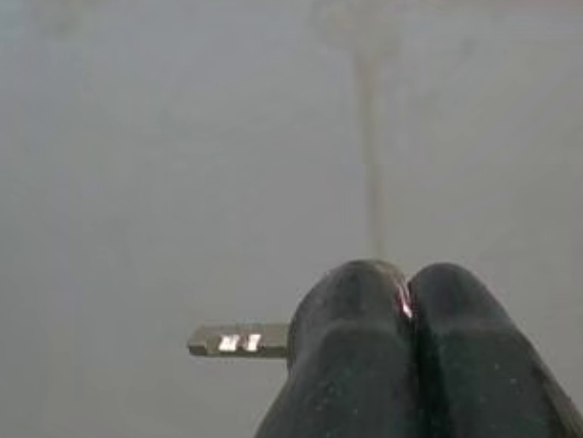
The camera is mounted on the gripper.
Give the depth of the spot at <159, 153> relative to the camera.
I'd estimate 54.0 centimetres.
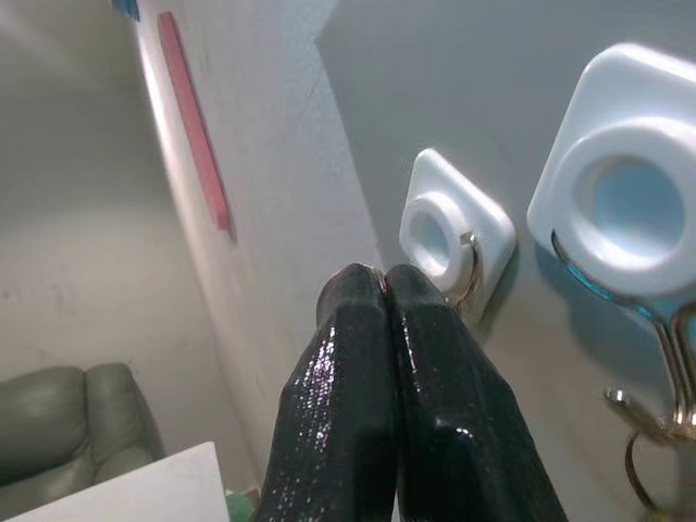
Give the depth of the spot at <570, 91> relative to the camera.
I'd estimate 8.4 centimetres.
